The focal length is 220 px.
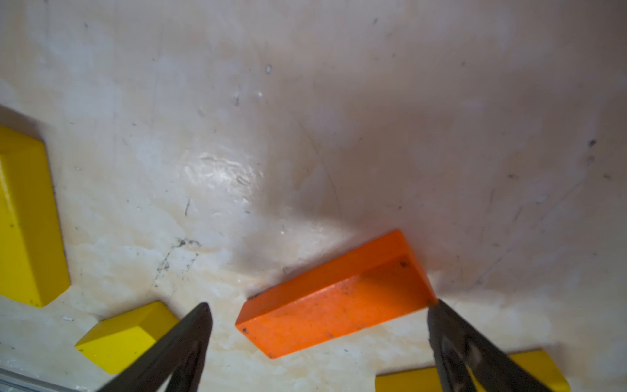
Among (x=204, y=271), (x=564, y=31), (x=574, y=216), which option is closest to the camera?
(x=564, y=31)

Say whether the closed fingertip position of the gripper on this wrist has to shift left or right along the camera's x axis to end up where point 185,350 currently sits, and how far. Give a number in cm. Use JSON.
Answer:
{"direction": "left", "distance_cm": 4.8}

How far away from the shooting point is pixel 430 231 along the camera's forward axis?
0.090 metres

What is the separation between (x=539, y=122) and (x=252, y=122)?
95 millimetres

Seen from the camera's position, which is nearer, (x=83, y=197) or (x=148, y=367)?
(x=148, y=367)

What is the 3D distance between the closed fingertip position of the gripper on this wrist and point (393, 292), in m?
0.035

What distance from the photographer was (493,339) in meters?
0.112

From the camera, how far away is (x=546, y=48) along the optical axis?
0.205 ft

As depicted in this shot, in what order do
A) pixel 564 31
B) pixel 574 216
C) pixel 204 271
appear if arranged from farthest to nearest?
pixel 204 271 → pixel 574 216 → pixel 564 31

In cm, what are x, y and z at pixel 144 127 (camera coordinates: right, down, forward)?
(-6.5, -2.4, 8.4)

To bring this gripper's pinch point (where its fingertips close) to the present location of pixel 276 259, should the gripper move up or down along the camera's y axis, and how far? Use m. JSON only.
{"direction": "up", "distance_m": 0.022}

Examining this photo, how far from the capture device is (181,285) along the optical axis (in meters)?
0.119

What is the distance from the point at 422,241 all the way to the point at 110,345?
0.177 metres

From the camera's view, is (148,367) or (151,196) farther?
(151,196)

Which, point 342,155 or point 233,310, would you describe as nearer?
point 342,155

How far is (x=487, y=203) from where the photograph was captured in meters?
0.083

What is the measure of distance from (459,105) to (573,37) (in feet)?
0.101

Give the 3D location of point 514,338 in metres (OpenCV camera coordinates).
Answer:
(0.101, 0.068, 0.110)

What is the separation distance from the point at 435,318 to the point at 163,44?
0.139 m

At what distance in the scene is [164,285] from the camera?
0.120 metres

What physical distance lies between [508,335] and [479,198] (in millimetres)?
78

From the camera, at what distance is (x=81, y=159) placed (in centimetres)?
9.3

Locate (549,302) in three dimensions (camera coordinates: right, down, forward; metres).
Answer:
(0.106, 0.046, 0.099)

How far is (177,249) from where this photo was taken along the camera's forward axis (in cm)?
10.9

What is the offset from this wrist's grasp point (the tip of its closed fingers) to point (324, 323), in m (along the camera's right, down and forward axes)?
(0.004, 0.004, 0.004)

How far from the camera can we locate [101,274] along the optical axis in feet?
0.400
